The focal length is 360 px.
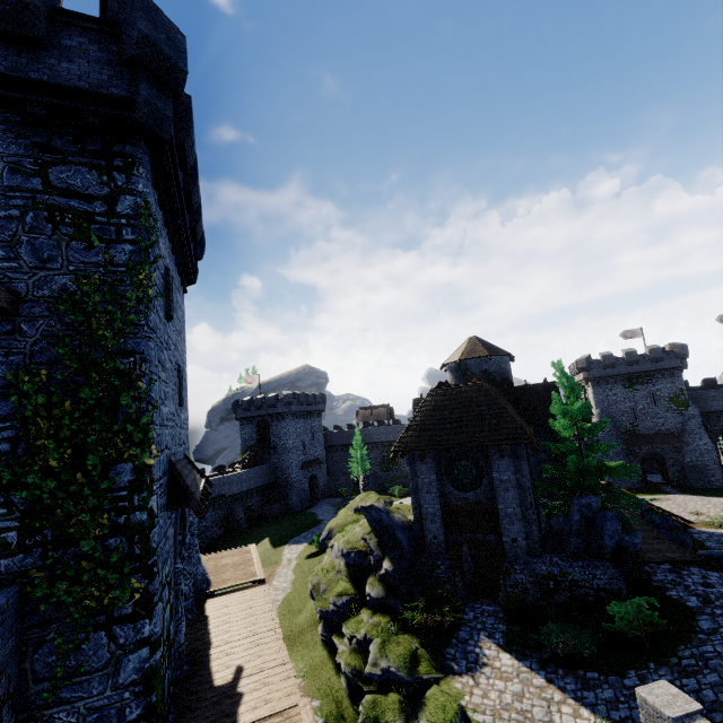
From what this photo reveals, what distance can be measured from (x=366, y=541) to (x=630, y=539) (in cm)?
1250

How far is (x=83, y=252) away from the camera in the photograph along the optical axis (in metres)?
8.10

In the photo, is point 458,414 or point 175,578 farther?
point 458,414

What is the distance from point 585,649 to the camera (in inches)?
505

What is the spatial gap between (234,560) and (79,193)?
656 inches

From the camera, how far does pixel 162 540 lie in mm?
8633

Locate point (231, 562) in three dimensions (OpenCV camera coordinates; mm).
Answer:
(-6384, 9811, 17688)

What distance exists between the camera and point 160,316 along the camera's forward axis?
10.1 meters

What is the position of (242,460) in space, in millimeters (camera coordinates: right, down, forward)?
(-17195, 14261, 52156)

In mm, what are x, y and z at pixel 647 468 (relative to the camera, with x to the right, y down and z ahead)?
(40897, 15246, 51625)

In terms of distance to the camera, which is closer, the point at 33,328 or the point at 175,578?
the point at 33,328

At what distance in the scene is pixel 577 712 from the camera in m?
11.5

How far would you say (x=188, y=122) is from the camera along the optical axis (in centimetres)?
1131

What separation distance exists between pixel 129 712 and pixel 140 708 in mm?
191

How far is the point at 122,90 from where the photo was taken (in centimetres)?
859

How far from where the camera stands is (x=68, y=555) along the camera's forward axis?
7070mm

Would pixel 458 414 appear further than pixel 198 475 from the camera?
Yes

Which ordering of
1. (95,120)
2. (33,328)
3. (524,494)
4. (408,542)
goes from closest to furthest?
(33,328) → (95,120) → (524,494) → (408,542)

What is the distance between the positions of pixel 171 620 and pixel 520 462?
49.5 ft

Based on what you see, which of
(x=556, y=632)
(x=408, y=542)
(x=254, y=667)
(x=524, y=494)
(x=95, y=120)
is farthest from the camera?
(x=408, y=542)

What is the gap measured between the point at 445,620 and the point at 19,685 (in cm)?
1411

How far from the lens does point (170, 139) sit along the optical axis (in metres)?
9.80

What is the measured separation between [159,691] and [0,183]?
1132cm
